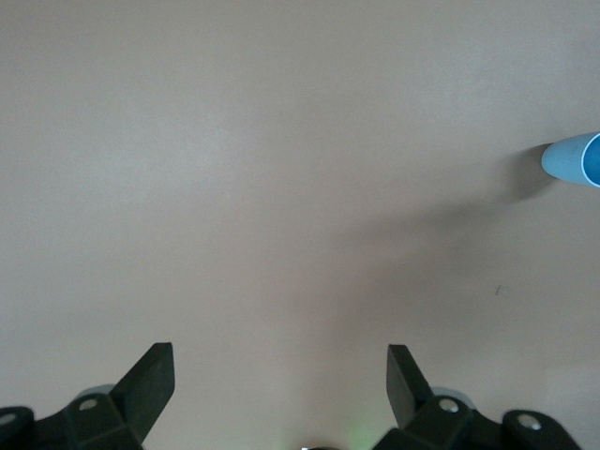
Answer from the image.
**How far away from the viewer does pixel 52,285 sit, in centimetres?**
62.8 centimetres

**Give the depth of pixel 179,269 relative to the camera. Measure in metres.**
0.623 metres

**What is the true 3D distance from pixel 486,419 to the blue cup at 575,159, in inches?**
20.8 inches

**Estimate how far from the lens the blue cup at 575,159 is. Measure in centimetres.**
49.8 centimetres

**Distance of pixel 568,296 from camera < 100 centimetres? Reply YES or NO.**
YES

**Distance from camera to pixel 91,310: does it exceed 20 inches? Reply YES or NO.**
YES

